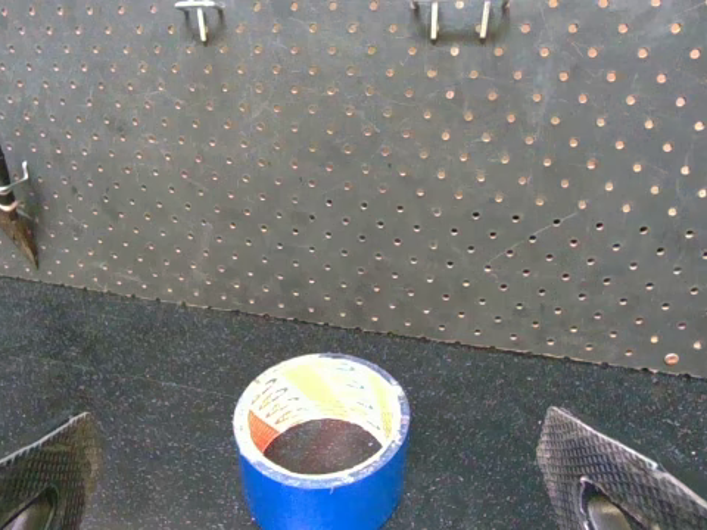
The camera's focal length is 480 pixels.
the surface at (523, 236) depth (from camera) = 33.1 cm
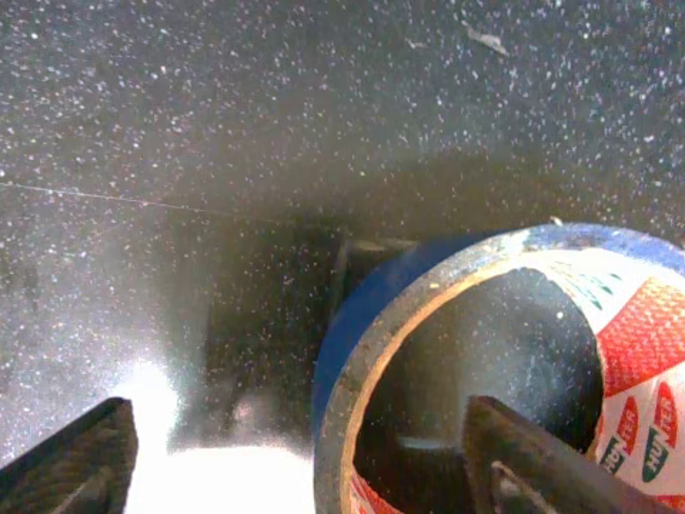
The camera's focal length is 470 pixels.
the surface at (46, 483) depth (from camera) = 6.2 cm
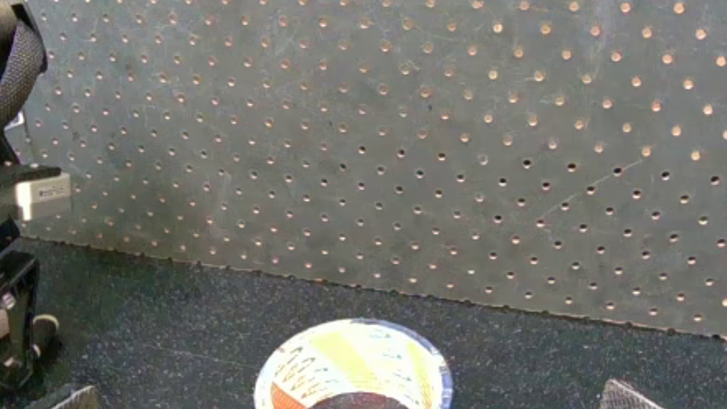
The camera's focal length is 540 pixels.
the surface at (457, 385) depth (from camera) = 30.9 cm
